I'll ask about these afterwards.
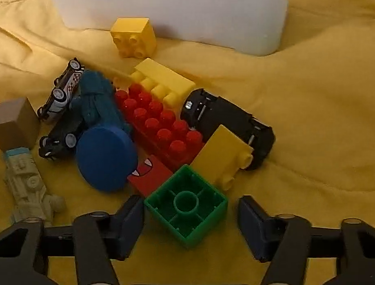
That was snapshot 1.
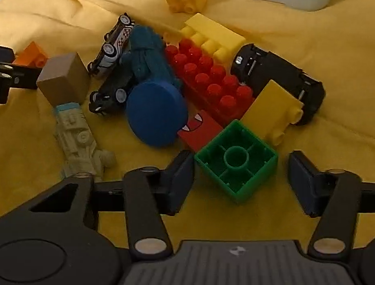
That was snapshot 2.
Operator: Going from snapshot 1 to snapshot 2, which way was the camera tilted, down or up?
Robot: Down
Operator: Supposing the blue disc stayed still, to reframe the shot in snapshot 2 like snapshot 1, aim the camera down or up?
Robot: Up
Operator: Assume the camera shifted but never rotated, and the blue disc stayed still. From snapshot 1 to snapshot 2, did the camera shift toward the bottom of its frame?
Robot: Yes
